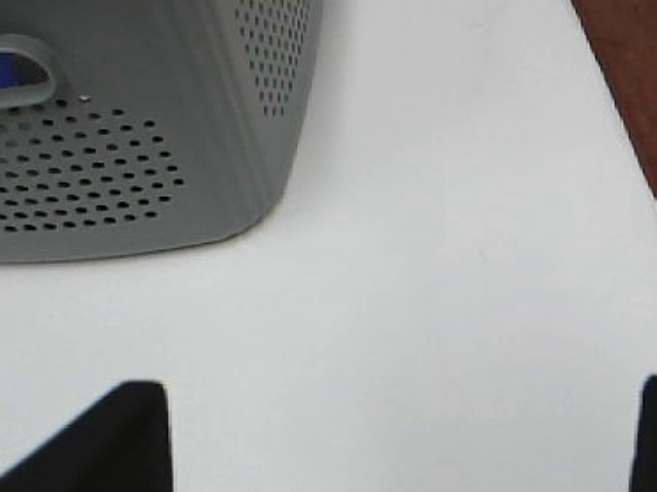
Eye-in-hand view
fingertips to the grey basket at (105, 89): 29.4 cm
